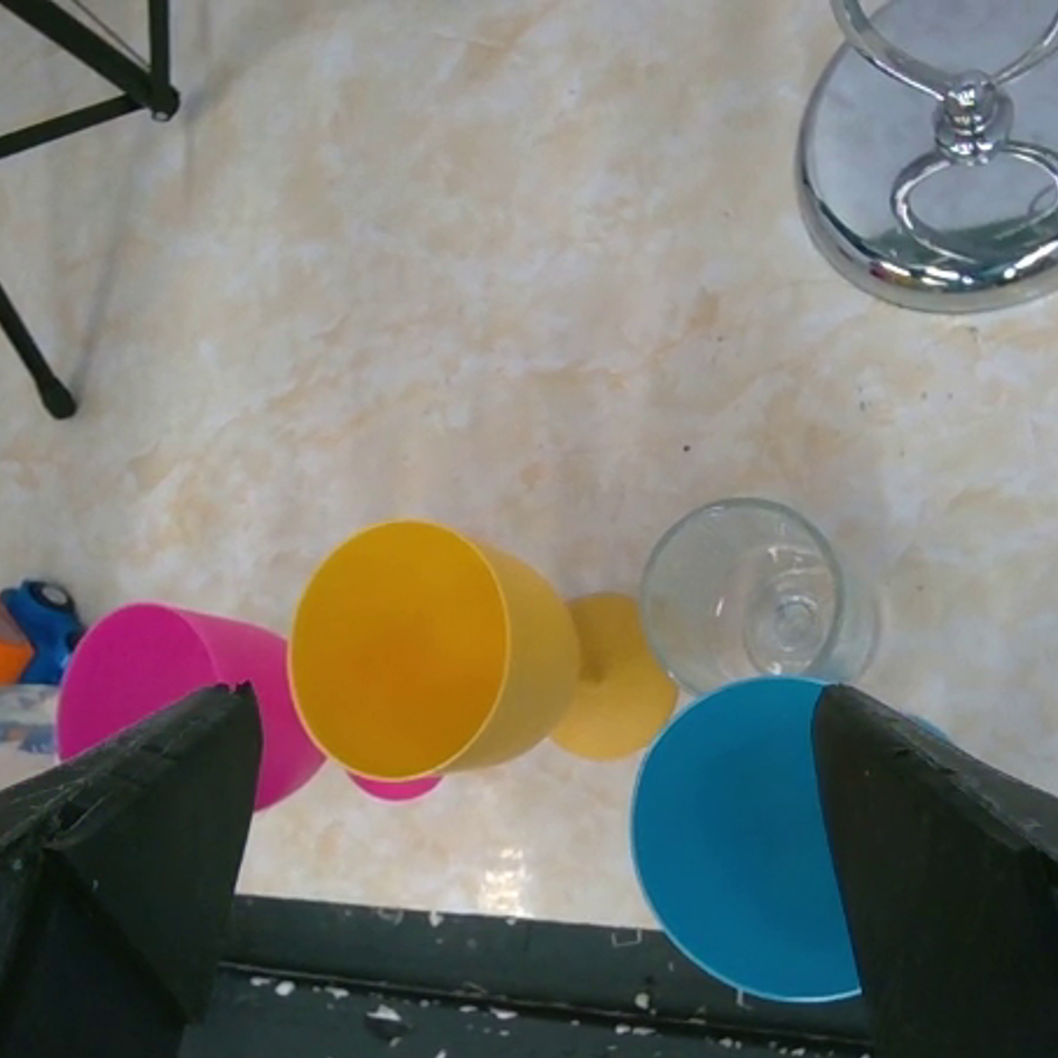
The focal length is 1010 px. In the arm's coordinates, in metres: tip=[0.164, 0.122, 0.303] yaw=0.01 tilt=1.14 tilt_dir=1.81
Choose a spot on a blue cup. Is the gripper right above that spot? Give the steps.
Blue cup: at (743, 830)
Going straight down, the gripper lands at: (770, 746)
Error right in the image ≈ -0.009 m
Error up in the image ≈ -0.023 m
Image right, in the arm's axes = (cos(yaw), sin(yaw)) = (cos(0.01), sin(0.01)) = (1.000, 0.010)
Image up, in the arm's axes = (-sin(yaw), cos(yaw)) = (-0.010, 1.000)
Move = error right * image right + error up * image up = -0.009 * (1.000, 0.010) + (-0.023) * (-0.010, 1.000) = (-0.009, -0.023) m
New position = tip + move = (0.164, 0.122) + (-0.009, -0.023) = (0.155, 0.099) m
Distance to move = sqrt((-0.009)^2 + (-0.023)^2) = 0.025 m
Lined up (within 0.02 m)? 0.025 >= 0.02, so no
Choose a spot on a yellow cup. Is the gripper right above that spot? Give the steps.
Yellow cup: at (416, 643)
Going straight down, the gripper lands at: (770, 746)
Error right in the image ≈ -0.127 m
Error up in the image ≈ 0.038 m
Image right, in the arm's axes = (cos(yaw), sin(yaw)) = (cos(0.01), sin(0.01)) = (1.000, 0.010)
Image up, in the arm's axes = (-sin(yaw), cos(yaw)) = (-0.010, 1.000)
Move = error right * image right + error up * image up = -0.127 * (1.000, 0.010) + 0.038 * (-0.010, 1.000) = (-0.127, 0.037) m
New position = tip + move = (0.164, 0.122) + (-0.127, 0.037) = (0.037, 0.159) m
Distance to move = sqrt((-0.127)^2 + 0.037^2) = 0.132 m
Lined up (within 0.02 m)? 0.132 >= 0.02, so no
